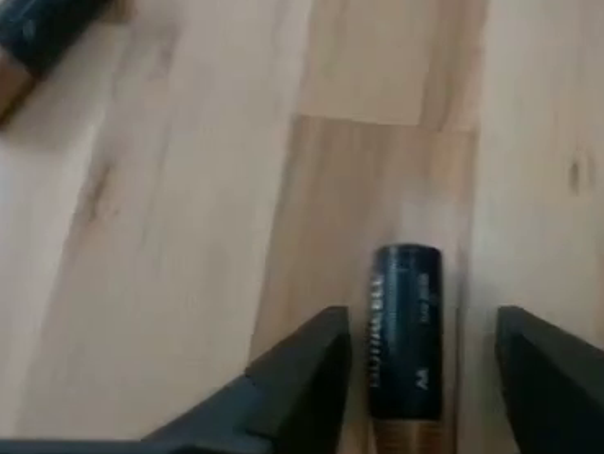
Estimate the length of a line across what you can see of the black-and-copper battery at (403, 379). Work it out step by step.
Real size ~ 1.2 cm
Opposite edges: (368, 380), (440, 378)
Size in the image = sqrt((440 - 368)**2 + (380 - 378)**2) = 72 px
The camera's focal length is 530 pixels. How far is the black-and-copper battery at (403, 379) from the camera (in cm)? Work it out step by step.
Distance from the camera = focal length * real size / size in the image = 530 * 1.2 / 72 = 8.8 cm
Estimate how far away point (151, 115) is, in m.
0.105
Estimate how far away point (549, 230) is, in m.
0.103
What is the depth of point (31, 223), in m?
0.100
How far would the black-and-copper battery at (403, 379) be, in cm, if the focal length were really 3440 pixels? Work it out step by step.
Distance from the camera = focal length * real size / size in the image = 3440 * 1.2 / 72 = 57.3 cm
